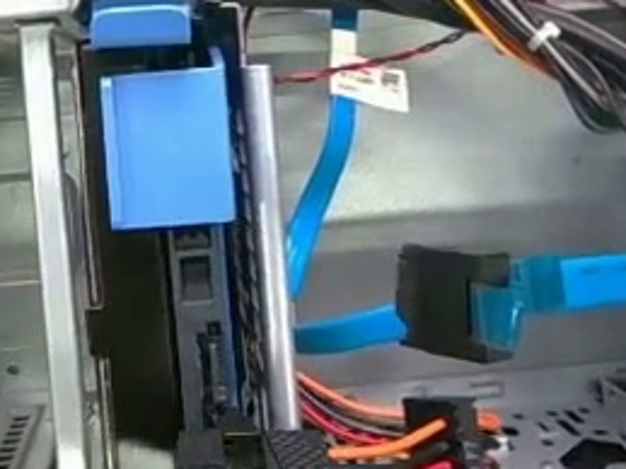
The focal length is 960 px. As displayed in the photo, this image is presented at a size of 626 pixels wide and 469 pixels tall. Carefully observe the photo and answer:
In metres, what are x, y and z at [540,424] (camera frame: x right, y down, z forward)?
(0.070, 0.059, 0.323)

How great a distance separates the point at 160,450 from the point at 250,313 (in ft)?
0.09

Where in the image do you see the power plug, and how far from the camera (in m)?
(474,462), 0.188 m

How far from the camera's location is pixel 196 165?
16.0 cm

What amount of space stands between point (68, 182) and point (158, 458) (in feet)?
0.17

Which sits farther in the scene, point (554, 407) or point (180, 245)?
point (554, 407)

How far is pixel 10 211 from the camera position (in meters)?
0.30

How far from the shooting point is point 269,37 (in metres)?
0.26

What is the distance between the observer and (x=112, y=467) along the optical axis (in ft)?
0.56

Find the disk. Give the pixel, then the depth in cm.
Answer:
(167,148), 15.8 cm

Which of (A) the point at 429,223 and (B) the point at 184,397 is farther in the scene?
(A) the point at 429,223

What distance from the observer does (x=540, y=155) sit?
13.15 inches

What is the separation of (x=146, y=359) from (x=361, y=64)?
0.11 metres

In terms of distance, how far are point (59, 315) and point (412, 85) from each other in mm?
190

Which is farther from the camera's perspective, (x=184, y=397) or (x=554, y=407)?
(x=554, y=407)

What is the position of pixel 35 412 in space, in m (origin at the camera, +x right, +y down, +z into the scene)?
(-0.087, 0.056, 0.300)

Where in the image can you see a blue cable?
[552, 296]

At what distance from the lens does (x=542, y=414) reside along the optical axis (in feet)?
1.09

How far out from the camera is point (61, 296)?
16.2cm

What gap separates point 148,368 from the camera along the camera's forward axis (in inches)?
6.63
